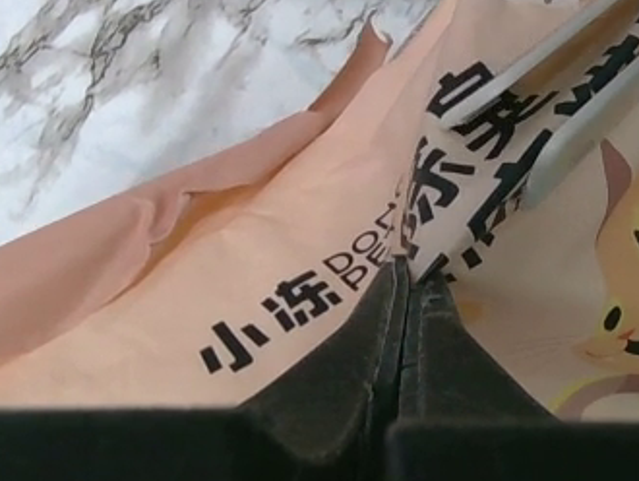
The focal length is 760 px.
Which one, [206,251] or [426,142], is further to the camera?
[206,251]

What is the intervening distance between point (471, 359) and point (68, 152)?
25.8 centimetres

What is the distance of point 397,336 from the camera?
108 mm

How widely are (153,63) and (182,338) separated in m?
0.169

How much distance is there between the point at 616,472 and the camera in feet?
0.104

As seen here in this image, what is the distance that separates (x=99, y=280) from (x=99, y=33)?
0.512ft

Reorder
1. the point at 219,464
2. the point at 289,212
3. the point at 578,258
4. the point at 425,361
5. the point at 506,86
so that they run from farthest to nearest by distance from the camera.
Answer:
the point at 289,212 → the point at 578,258 → the point at 506,86 → the point at 425,361 → the point at 219,464

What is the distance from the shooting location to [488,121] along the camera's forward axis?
14.4cm

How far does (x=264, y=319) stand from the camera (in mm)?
177

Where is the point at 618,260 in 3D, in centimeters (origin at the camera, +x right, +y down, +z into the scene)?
(7.0, 0.5, 17.0)

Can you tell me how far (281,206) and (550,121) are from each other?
79 mm

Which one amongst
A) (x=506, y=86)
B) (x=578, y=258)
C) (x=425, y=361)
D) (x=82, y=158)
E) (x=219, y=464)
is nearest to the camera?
(x=219, y=464)

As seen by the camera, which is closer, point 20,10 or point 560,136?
point 560,136

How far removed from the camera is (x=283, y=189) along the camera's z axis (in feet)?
0.670

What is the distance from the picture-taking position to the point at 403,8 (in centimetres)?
30.5

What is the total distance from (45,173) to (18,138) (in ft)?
0.061

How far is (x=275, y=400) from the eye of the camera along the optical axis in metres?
0.086

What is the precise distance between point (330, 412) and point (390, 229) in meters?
0.101

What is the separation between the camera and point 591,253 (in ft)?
0.543

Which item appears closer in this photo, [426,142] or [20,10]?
[426,142]

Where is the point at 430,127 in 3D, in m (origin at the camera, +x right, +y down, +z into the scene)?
(0.022, -0.022, 0.146)

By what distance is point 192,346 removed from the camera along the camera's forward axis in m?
0.181

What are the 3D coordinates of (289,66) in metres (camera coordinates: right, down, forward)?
(-0.012, -0.070, 0.310)
